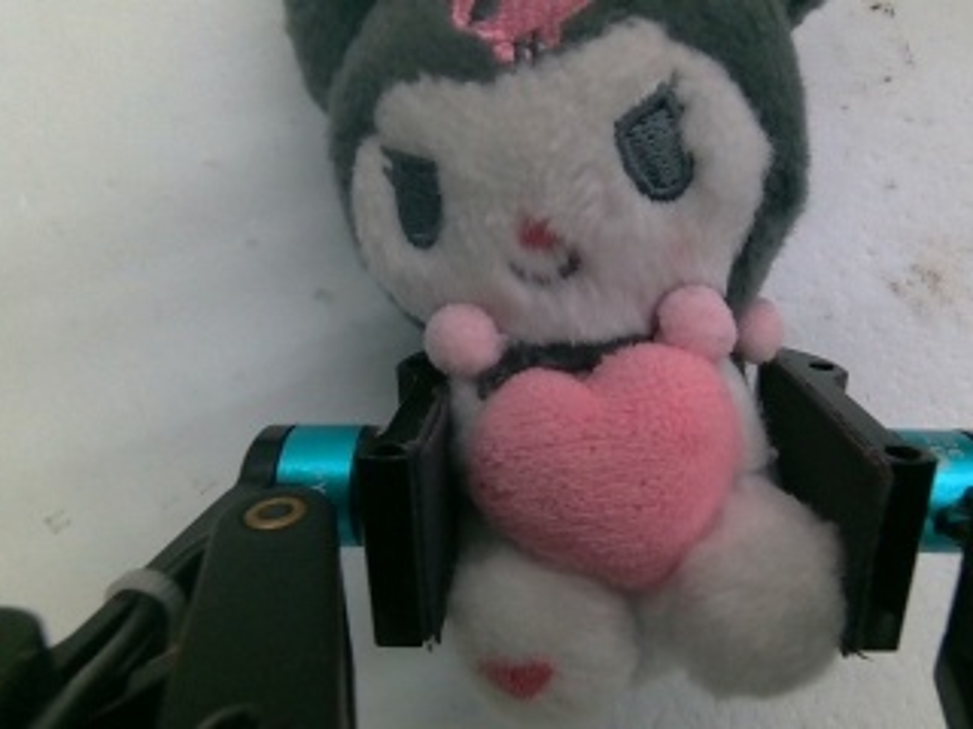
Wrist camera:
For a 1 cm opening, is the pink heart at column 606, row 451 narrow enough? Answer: No
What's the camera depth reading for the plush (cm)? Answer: Approx. 7 cm
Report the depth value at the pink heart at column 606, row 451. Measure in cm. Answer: Approx. 6 cm
